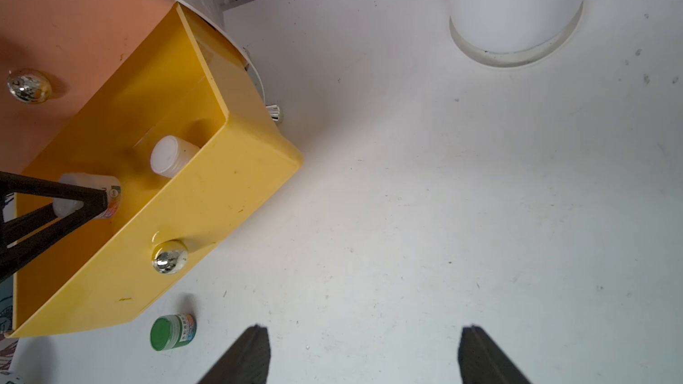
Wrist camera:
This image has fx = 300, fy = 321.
Compute the distance between the fingertips and the small shiny brass knob at pixel (x=171, y=252). Roughly is fine. Tell me briefly.
7 in, roughly.
Before grasping the yellow drawer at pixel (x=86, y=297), does the gripper need to go left? True or false?
True.
